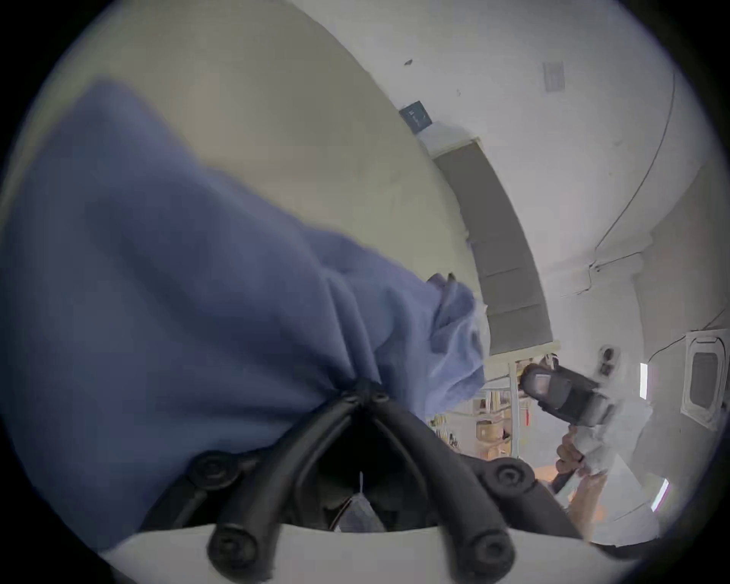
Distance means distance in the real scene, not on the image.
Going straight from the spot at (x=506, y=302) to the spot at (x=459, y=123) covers 103.1 cm.
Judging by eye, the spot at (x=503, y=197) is 83.5 cm from the camera.
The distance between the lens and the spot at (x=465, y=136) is 100.3 cm.
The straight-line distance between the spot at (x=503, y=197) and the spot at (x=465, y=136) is 53.2 cm.
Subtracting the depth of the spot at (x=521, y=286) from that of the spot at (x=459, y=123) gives 16.0 cm.
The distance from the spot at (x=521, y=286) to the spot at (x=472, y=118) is 98.1 cm.
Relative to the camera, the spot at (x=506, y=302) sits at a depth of 77.7 cm.
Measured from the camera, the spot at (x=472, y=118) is 87.1 cm away.
